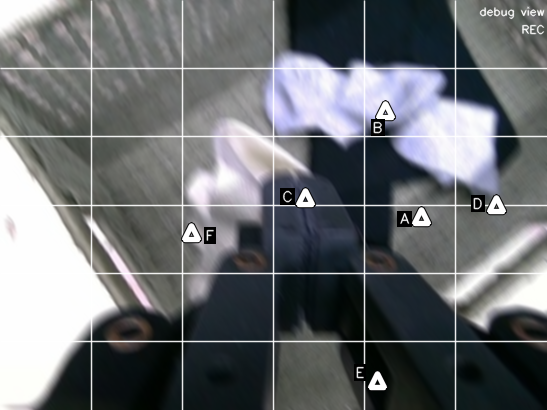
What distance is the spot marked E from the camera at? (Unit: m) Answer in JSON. {"result_m": 0.072}
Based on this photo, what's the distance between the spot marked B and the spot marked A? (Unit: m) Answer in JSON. {"result_m": 0.095}
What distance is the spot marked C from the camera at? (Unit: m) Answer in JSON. {"result_m": 0.109}
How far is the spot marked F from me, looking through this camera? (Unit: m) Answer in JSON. {"result_m": 0.284}
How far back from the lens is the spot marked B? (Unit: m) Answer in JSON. {"result_m": 0.279}
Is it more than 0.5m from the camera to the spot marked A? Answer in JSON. {"result": false}
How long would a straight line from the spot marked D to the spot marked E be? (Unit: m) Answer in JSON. {"result_m": 0.301}
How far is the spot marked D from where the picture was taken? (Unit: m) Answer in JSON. {"result_m": 0.318}
